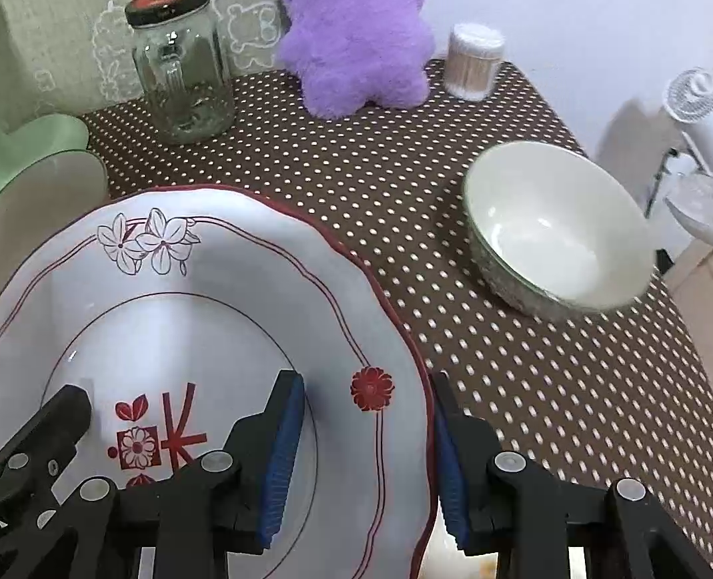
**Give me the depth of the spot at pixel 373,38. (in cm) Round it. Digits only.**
29

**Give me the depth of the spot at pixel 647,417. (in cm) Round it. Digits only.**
22

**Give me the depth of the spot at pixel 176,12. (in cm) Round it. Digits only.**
23

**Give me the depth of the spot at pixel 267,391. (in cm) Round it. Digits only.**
13

